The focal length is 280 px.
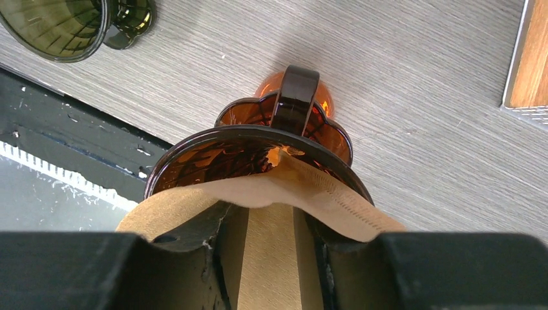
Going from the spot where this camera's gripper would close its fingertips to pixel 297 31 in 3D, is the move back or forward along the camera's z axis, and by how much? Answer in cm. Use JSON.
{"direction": "forward", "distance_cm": 12.5}

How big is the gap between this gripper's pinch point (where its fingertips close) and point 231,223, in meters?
0.058

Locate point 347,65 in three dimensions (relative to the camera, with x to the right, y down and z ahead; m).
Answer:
(0.072, -0.091, 0.281)

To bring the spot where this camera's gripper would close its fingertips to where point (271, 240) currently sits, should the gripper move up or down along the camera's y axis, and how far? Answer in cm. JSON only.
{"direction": "down", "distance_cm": 2.6}

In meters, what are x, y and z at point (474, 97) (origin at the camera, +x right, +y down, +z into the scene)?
(0.199, -0.058, 0.276)

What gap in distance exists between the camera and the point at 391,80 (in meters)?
0.281

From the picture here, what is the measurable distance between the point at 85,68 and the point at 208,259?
14.12 inches

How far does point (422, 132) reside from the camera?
300 millimetres

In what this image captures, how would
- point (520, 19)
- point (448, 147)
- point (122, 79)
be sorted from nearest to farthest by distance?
1. point (520, 19)
2. point (448, 147)
3. point (122, 79)

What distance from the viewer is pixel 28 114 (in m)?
0.362

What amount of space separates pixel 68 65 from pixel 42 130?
0.357ft

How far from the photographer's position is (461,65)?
0.265 metres

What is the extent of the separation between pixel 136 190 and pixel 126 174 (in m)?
0.027

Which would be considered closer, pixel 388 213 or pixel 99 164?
pixel 388 213

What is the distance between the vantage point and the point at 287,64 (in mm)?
290

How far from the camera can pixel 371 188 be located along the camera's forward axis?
33.8 centimetres

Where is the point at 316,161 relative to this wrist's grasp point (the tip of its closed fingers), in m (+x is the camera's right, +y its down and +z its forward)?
(0.018, -0.015, -0.047)

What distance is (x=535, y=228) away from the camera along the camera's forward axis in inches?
12.99

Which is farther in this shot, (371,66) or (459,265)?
(371,66)

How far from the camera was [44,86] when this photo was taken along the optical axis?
34.4cm

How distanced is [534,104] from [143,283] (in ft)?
1.140

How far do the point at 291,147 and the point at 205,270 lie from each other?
5.5cm

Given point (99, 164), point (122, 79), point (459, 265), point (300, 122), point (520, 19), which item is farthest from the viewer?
point (99, 164)

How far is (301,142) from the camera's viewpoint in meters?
0.098

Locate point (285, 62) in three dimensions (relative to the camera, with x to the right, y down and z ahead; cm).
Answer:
(1.1, -9.7, 28.9)

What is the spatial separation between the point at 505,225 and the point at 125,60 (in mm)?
488

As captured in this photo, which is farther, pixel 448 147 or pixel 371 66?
pixel 448 147
